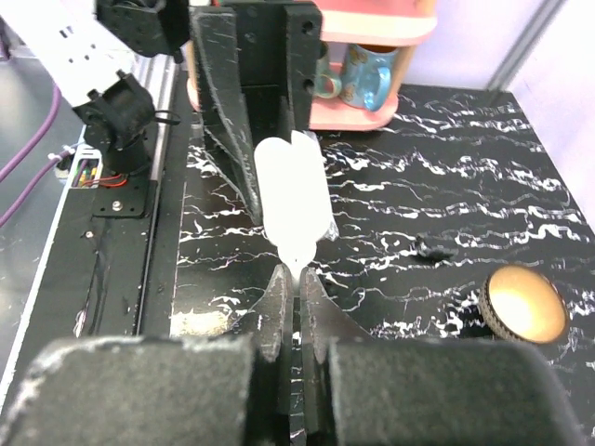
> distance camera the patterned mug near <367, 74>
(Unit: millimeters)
604 millimeters.
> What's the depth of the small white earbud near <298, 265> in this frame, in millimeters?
141 millimeters.
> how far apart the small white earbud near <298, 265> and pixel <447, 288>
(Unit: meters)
0.457 meters.
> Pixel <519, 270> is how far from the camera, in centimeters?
50.2 centimeters.
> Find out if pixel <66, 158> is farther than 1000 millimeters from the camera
No.
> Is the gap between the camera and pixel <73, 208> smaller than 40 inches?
Yes.
